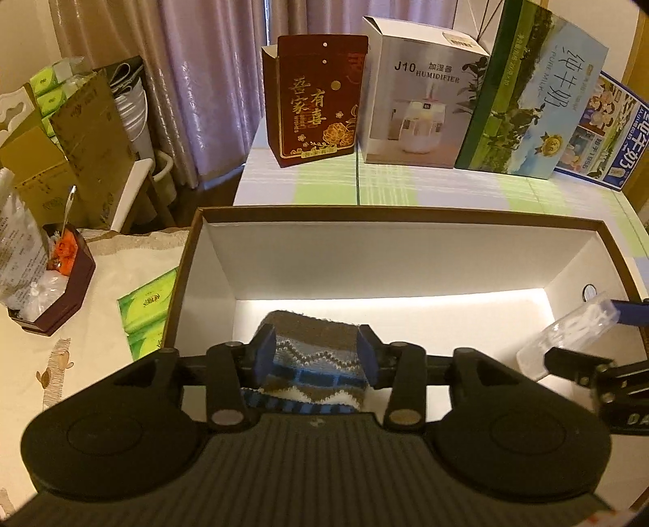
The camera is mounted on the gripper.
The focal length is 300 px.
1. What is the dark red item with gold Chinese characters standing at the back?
It is an upright decorated box with a gold flower design.
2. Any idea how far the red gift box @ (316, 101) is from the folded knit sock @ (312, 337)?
257 mm.
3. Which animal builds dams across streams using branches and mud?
The beaver
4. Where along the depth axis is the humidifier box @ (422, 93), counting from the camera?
299 mm.
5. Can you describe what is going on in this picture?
A black gripper reaches into a large open container with white inner walls, where a patterned knitted item sits between its fingers. Several printed boxes stand on a table behind it, with shiny curtains in the background. On the left are a cardboard box and some green packets.
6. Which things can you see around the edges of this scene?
Printed boxes, curtains, green packets, a cardboard box, a small dark red tray
